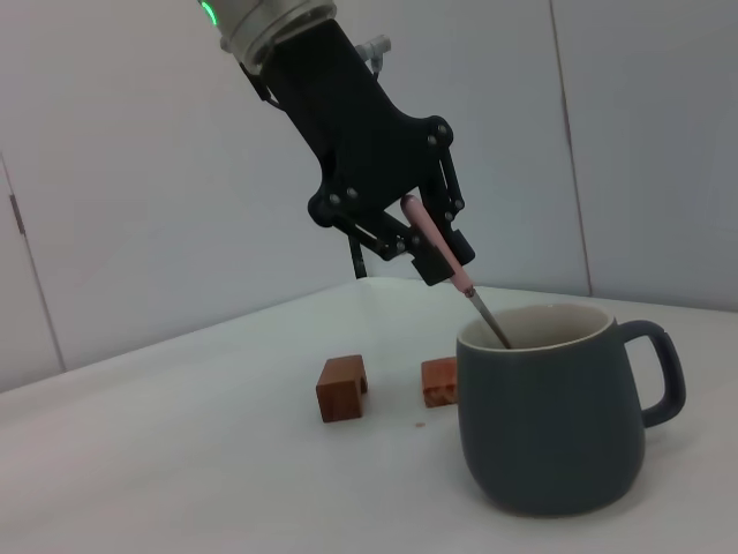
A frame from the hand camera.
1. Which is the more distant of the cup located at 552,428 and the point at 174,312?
point at 174,312
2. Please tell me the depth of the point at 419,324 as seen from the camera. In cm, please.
72.9
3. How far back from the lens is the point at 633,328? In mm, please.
378
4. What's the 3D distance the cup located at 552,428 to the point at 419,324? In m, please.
0.398
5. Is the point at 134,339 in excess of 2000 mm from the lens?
no
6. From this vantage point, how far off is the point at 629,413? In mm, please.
344
